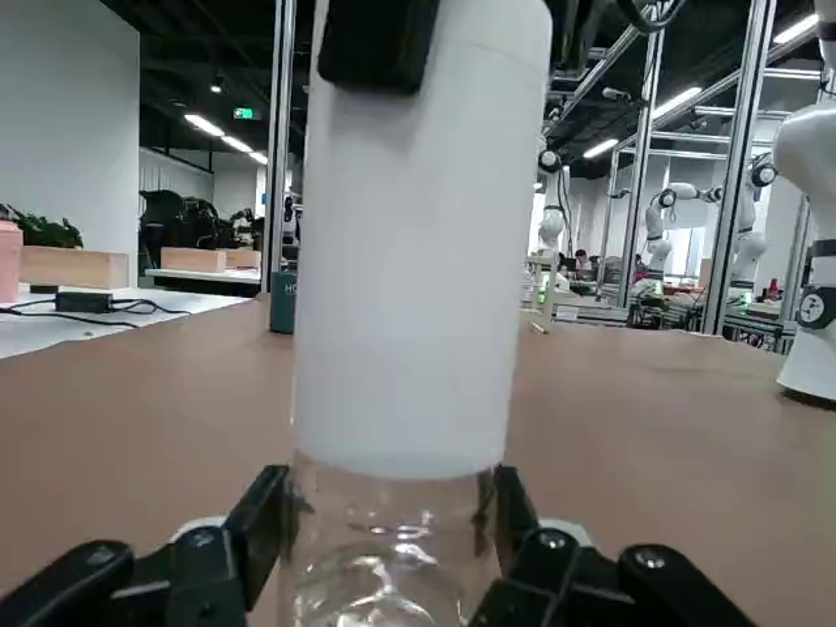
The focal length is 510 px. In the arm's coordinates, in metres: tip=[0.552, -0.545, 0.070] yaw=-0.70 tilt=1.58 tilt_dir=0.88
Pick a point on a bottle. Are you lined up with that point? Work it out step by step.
Bottle: pixel (385, 550)
Spot straight below the gripper: below the picture
Offset right in the picture ≈ 0.001 m
Offset up in the picture ≈ -0.027 m (measured in the arm's xy plane; from this camera angle, the point appears above the landing spot)
Picture right, in the arm's axes = (cos(yaw), sin(yaw)) = (cos(-0.70), sin(-0.70)) = (0.765, -0.644)
Picture up, in the arm's axes = (-sin(yaw), cos(yaw)) = (0.644, 0.765)
Move = offset right × picture right + offset up × picture up = 0.001 × (0.765, -0.644) + (-0.027) × (0.644, 0.765) = (-0.017, -0.021) m
New position = tip + move = (0.552, -0.545) + (-0.017, -0.021) = (0.535, -0.566) m
Length of the move = √((-0.017)² + (-0.021)²) = 0.027 m
Lined up (within 0.02 m)? 0.027 ≥ 0.02, so no
